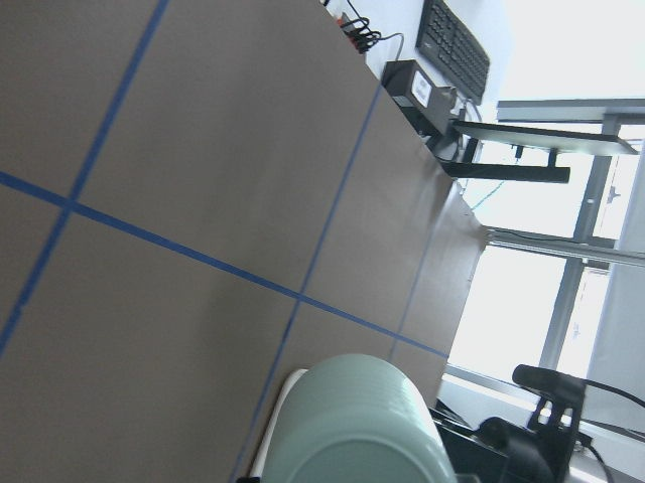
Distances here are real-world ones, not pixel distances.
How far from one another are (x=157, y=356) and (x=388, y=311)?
1.864ft

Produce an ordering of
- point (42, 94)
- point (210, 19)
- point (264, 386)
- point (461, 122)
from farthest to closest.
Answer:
point (461, 122), point (264, 386), point (210, 19), point (42, 94)

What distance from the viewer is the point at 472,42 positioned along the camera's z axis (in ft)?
4.262

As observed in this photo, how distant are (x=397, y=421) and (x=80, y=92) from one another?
0.430 meters

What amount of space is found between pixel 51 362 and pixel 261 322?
294mm

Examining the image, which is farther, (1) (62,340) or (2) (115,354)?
(2) (115,354)

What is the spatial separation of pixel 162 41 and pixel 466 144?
1.065 meters

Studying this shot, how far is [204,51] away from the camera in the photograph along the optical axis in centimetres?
53.2

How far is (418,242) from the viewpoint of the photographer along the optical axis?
1067 mm

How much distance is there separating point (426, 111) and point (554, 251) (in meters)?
0.596

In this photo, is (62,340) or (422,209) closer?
(62,340)

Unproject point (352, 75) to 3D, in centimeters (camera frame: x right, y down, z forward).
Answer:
(4.8, -27.1, 75.6)

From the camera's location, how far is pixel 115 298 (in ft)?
1.636

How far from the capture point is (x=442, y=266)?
3.959 ft

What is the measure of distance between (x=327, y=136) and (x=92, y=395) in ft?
1.569

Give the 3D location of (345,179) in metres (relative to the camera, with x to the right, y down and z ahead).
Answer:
(0.038, -0.109, 0.794)

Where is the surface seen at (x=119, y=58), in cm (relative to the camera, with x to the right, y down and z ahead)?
(-19.9, -18.1, 45.7)

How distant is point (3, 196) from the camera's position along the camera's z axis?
400mm

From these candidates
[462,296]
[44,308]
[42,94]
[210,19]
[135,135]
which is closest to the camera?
[42,94]

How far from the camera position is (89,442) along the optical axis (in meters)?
0.504

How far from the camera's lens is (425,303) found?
1.161 metres

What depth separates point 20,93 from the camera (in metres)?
0.396

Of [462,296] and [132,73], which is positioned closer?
[132,73]
